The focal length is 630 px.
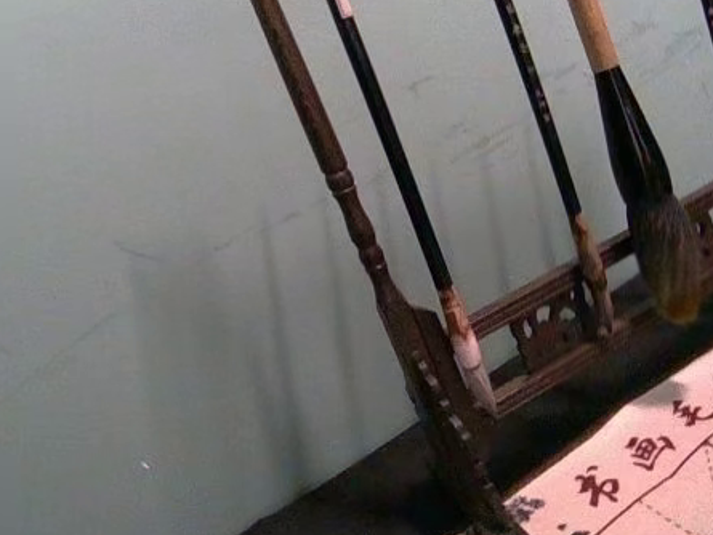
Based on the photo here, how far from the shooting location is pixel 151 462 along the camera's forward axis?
0.387 metres

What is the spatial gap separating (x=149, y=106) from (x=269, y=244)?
0.109 meters

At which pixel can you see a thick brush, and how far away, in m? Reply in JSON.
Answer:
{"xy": [635, 136], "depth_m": 0.301}

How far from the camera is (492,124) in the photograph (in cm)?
43.5

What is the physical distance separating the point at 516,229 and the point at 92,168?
28.4 cm

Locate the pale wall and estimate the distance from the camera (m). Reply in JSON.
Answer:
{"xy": [5, 241], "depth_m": 0.340}

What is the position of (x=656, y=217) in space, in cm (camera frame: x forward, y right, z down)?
(30.6, 14.3, -2.5)

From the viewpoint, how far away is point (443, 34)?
412 millimetres

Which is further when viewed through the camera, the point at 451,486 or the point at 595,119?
the point at 595,119

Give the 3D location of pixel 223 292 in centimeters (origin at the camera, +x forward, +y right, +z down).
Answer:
(38.7, -8.2, 1.5)

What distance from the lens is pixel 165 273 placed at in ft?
1.226

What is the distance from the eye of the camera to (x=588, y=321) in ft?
1.085

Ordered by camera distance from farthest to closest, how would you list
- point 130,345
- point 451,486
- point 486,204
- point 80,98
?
point 486,204
point 130,345
point 80,98
point 451,486

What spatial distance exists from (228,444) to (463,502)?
0.550 ft

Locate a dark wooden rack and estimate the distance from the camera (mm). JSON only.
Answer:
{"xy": [329, 152], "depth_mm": 268}

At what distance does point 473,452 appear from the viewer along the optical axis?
293mm

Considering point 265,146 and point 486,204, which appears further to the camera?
point 486,204

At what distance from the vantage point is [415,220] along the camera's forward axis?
31.6cm

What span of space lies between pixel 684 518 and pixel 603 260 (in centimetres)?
12.2

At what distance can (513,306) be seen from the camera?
0.319 meters
